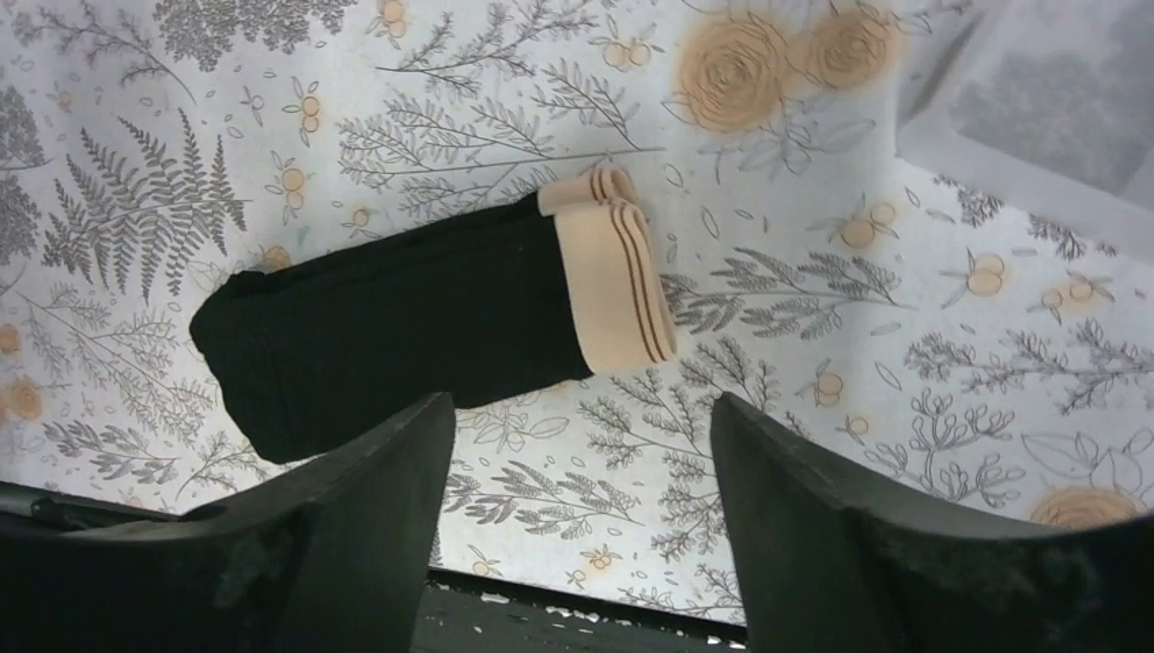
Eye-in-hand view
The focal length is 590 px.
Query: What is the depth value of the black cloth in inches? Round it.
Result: 10 inches
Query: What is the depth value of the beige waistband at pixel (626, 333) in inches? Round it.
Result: 9 inches
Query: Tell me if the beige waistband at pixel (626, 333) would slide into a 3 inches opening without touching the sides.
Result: Yes
